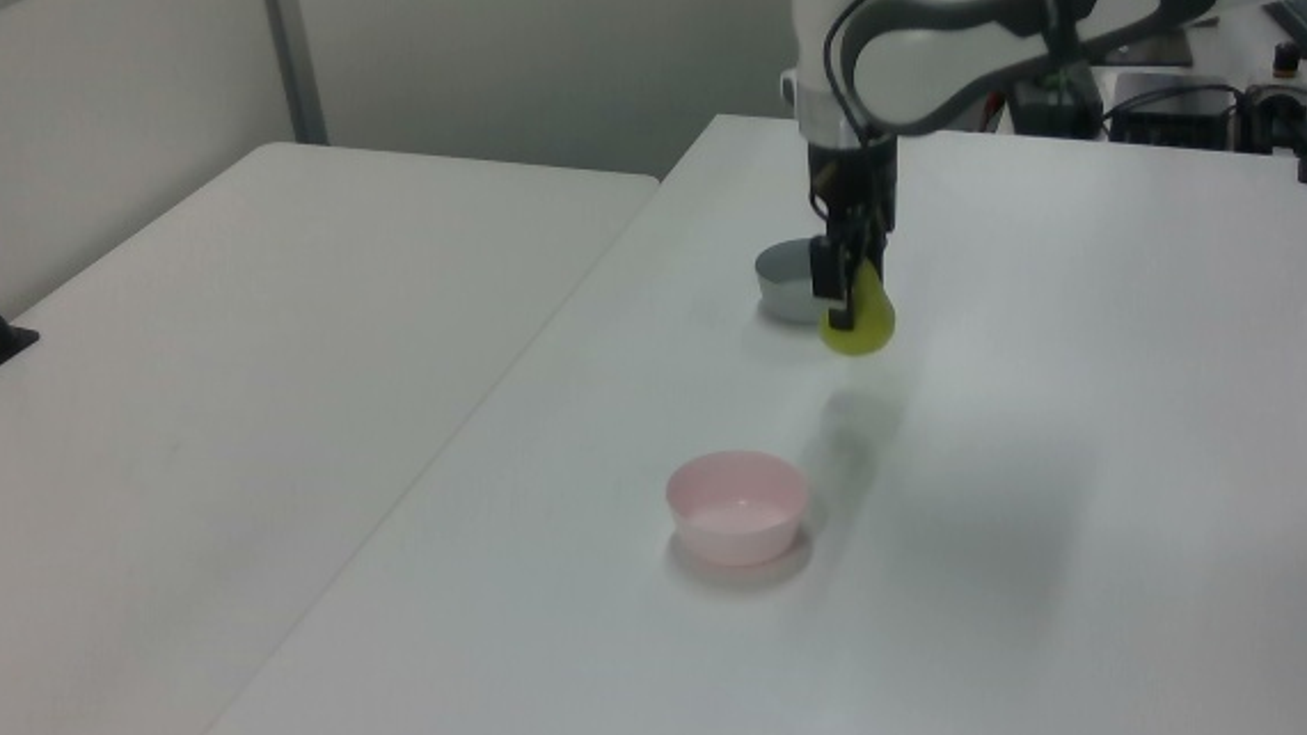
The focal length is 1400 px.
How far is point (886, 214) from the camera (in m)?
1.265
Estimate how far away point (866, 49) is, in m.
0.981
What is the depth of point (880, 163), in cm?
115.3
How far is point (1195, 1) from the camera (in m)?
0.890
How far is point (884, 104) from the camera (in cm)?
99.4
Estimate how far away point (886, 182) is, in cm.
116.8
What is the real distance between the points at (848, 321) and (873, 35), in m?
0.314
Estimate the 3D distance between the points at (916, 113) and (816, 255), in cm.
20.6
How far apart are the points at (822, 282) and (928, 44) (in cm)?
28.2
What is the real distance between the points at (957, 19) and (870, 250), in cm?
34.1
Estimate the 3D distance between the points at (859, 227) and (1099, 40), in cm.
30.8
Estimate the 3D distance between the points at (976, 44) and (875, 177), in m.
0.215
